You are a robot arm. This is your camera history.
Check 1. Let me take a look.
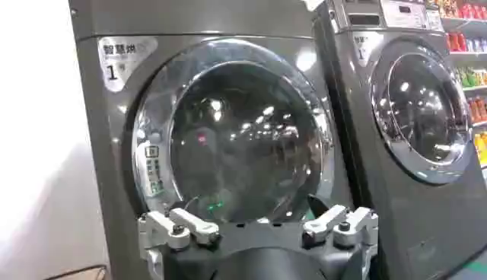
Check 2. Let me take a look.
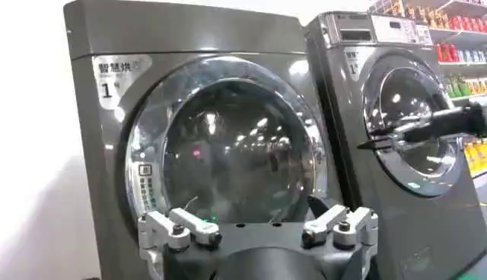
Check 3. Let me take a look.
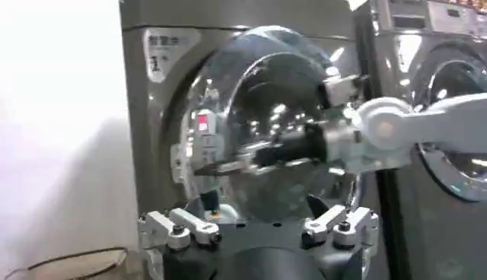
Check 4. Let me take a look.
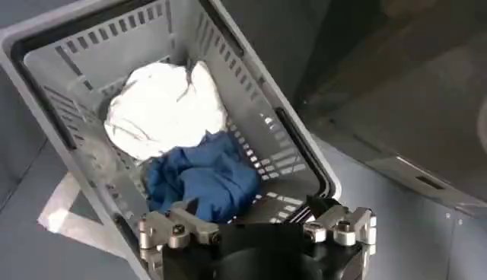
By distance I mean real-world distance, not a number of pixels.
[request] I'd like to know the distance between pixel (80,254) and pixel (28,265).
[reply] 6.4 cm
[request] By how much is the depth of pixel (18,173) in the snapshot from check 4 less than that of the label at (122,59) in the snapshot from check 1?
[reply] 16.5 cm
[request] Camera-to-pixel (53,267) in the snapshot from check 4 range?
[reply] 35.4 cm
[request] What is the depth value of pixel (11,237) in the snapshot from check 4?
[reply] 35.0 cm
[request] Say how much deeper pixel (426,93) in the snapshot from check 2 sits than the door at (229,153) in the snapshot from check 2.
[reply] 38.2 cm
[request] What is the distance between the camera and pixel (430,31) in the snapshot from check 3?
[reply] 85.2 cm
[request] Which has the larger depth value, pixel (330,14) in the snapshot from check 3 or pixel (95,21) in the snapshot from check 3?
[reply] pixel (95,21) in the snapshot from check 3
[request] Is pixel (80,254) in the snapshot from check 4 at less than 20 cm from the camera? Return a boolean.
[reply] false
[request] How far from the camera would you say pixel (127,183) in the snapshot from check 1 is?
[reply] 50.5 cm
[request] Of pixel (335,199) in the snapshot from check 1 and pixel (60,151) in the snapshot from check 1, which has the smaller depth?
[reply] pixel (335,199) in the snapshot from check 1
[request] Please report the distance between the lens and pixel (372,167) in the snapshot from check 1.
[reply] 75.8 cm
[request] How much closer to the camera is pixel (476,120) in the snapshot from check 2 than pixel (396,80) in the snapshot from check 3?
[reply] 40.0 cm
